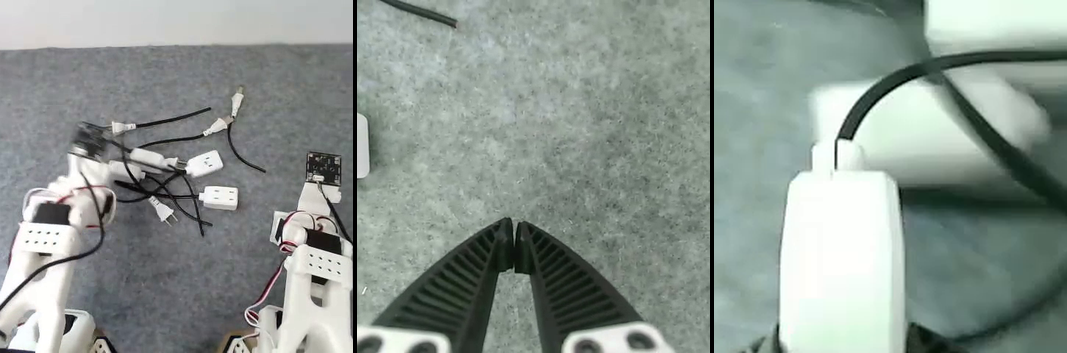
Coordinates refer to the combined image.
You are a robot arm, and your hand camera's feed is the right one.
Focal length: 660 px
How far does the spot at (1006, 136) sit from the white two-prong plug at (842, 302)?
It comes to 7.4cm.
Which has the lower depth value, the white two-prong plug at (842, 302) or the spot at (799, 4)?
The white two-prong plug at (842, 302) is closest.
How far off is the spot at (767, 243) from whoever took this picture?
19.3cm from the camera.
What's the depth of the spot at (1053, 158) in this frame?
About 19.4cm.
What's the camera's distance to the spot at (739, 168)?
Close to 20.0cm.
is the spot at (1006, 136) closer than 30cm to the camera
Yes.
